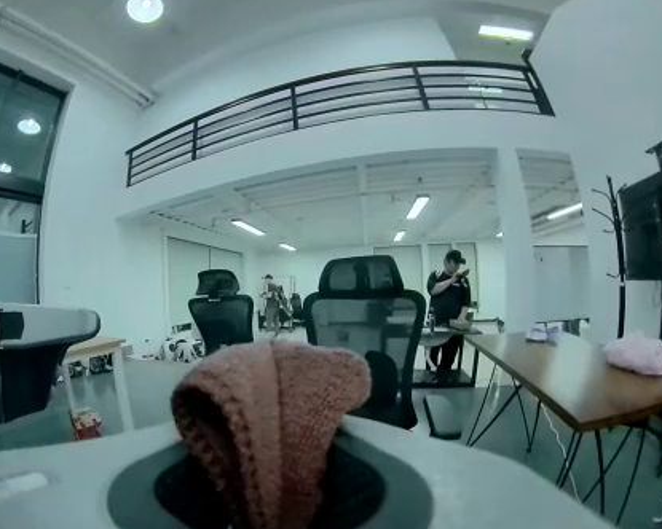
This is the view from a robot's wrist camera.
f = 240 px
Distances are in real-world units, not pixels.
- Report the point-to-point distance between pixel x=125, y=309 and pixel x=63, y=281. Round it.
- Around 1.2 m.
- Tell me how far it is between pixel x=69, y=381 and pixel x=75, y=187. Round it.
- Around 2.9 m.
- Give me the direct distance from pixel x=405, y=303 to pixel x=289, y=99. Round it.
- Around 3.0 m.
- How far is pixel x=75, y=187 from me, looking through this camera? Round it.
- Around 2.3 m.
